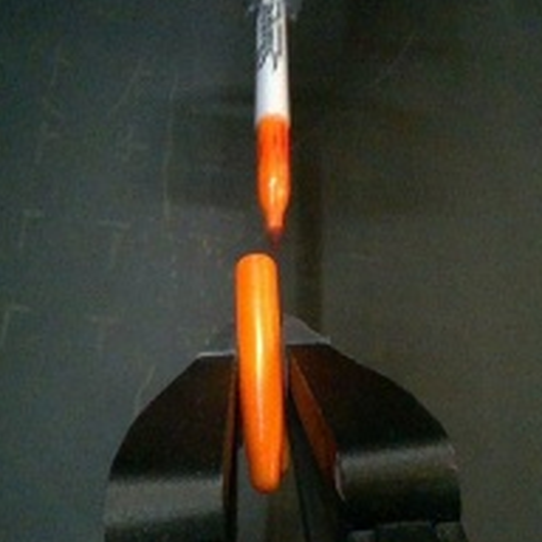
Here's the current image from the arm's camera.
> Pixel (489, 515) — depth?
0.225 metres
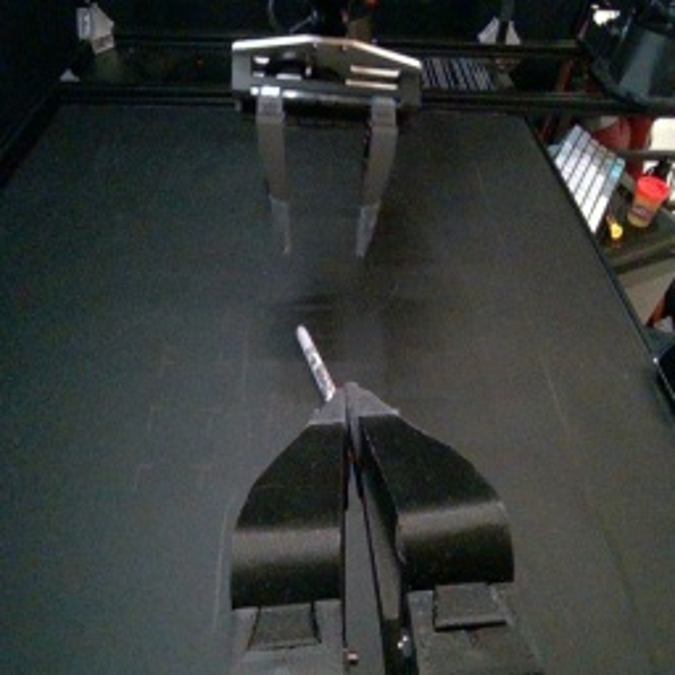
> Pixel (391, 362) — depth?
0.387 metres
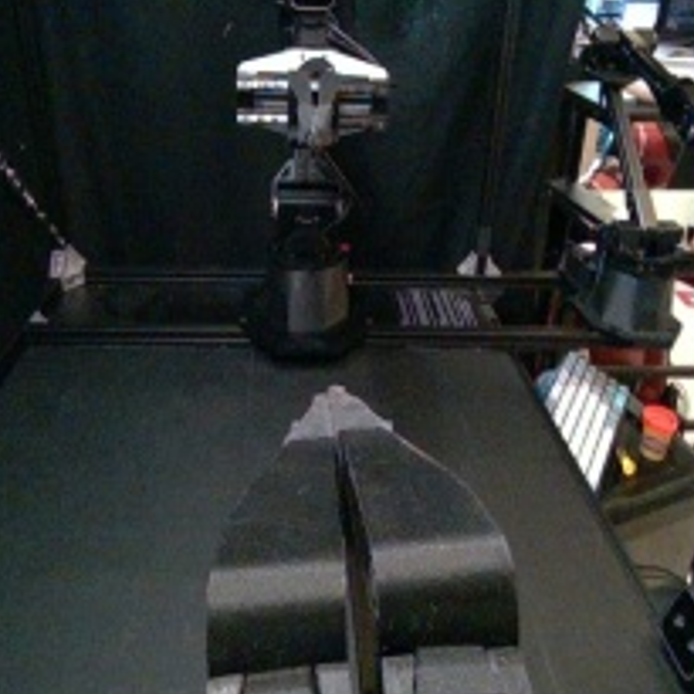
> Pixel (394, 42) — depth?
0.877 metres
